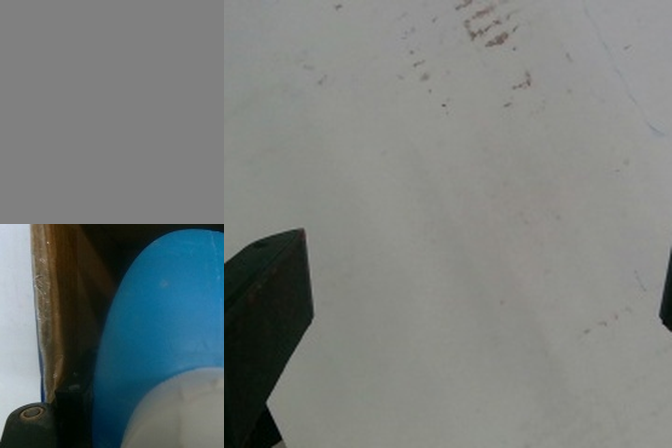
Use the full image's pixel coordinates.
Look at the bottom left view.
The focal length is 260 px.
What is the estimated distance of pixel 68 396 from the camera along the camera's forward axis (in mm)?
75

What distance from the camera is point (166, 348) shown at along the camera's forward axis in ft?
0.22

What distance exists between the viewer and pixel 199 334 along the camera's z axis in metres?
0.07

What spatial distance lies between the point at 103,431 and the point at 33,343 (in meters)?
0.21

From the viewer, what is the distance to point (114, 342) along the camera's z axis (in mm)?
76

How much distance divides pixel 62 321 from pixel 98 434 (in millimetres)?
38

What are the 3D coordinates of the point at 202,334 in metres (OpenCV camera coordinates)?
(0.024, 0.000, 0.066)

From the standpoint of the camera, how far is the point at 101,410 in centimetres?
7.6

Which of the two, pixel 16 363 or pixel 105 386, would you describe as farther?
pixel 16 363

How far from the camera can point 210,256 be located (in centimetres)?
7.3

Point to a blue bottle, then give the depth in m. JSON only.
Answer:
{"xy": [199, 315], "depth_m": 0.067}

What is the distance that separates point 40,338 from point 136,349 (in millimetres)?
33

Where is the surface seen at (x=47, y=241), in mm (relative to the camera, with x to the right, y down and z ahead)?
(-18, -28, 83)

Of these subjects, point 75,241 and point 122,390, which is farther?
point 75,241

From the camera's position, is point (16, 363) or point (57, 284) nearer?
point (57, 284)

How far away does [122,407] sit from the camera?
71 millimetres

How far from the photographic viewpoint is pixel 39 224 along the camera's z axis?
82mm
